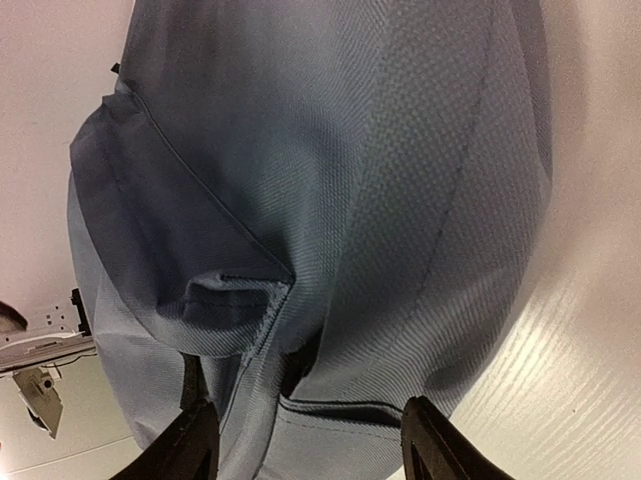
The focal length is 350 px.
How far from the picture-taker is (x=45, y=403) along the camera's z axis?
0.701 metres

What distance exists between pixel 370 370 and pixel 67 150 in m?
0.702

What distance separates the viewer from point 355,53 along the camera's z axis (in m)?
0.089

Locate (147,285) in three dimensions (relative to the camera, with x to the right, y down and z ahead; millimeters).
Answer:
(-61, 16, 117)

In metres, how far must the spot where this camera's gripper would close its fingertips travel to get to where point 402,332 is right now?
0.034

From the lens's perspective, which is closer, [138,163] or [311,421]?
[311,421]

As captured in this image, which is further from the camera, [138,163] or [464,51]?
[138,163]

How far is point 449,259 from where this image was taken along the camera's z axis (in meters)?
0.082

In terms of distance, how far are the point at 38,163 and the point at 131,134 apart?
526 millimetres

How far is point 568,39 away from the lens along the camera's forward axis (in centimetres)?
8.1

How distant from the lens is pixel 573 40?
8.0 centimetres

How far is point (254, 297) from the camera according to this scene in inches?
4.84

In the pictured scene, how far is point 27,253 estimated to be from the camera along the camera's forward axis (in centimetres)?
56.3

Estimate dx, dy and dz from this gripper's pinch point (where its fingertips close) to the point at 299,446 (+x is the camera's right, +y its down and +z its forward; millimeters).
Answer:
(-8, 36, 34)

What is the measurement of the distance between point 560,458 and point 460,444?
9.9 cm

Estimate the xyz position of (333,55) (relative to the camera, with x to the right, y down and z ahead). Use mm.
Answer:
(6, -57, 96)

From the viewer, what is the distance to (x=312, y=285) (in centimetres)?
11.6

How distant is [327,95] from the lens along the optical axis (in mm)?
101

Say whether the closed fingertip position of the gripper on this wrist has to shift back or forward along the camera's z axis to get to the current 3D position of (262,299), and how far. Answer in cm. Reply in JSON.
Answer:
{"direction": "forward", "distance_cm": 2.9}

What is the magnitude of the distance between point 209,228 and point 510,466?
181 mm

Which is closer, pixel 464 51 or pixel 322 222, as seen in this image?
pixel 464 51

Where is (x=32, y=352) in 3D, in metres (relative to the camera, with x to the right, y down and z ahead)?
(-0.731, 0.291, 0.658)

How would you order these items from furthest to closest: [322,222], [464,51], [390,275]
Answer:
[322,222]
[390,275]
[464,51]

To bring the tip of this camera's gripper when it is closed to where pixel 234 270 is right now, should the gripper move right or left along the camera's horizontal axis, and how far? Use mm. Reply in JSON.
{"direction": "left", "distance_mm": 31}

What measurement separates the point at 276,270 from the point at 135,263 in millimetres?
57

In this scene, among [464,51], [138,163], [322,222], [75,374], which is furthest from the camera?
[75,374]

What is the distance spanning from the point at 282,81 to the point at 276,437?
0.462ft
